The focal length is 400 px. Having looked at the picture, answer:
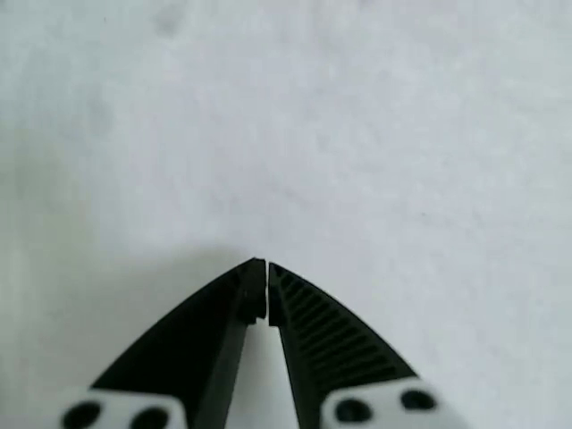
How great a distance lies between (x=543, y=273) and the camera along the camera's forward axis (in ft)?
0.437

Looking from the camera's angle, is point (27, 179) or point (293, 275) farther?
point (27, 179)

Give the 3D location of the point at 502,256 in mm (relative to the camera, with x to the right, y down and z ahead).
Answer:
(72, 13, 135)

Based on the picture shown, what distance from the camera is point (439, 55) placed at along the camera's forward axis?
0.477 ft

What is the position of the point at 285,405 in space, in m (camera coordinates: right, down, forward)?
(0.000, 0.063, 0.134)

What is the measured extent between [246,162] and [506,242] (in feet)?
0.305

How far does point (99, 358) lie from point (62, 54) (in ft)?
0.380

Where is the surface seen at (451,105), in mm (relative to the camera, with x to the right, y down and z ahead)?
(58, -39, 143)

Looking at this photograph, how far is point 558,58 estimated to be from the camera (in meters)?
0.142

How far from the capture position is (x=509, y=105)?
141 millimetres

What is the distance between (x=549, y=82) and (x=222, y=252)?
12.9 cm

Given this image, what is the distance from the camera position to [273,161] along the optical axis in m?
0.145

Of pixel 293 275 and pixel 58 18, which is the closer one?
pixel 293 275

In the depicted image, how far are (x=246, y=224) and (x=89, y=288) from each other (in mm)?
60

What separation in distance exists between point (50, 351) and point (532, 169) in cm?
17.9

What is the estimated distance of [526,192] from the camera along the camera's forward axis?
13.7cm

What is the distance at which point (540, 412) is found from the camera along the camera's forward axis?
0.128 metres

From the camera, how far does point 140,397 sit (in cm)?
7.7

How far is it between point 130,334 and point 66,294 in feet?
0.092

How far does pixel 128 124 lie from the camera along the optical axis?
15.2cm
